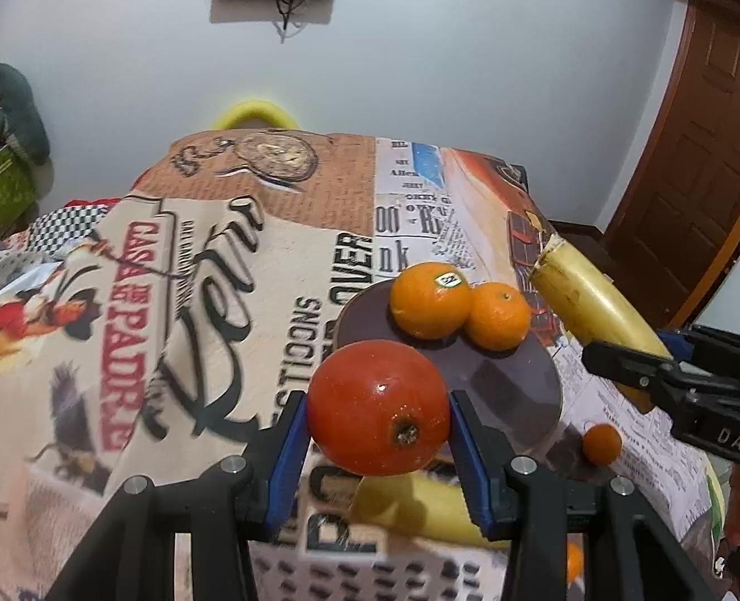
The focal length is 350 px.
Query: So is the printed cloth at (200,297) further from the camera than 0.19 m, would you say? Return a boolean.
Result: true
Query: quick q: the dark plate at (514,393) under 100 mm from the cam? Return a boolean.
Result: false
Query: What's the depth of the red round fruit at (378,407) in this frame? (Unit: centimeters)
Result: Looking through the camera, the red round fruit at (378,407) is about 9.5 cm away.
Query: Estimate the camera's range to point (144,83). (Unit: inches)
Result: Looking through the camera, point (144,83) is about 32.8 in away.
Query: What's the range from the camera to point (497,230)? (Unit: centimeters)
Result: The range from the camera to point (497,230) is 43.9 cm.
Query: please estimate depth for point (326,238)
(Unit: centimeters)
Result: Along the camera's viewing axis, point (326,238) is 38.4 cm out.
